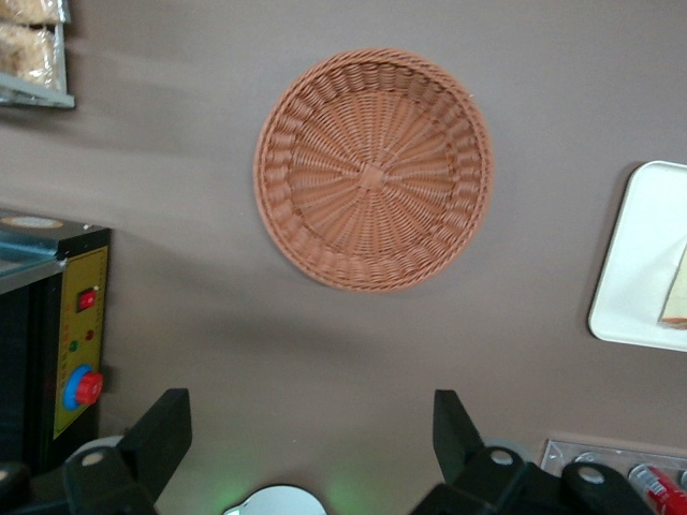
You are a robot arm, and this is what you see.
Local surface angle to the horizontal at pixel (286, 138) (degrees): 54
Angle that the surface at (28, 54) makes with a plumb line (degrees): 81
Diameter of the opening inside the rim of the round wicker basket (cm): 27.6
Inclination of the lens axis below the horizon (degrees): 79
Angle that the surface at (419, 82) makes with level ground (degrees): 63
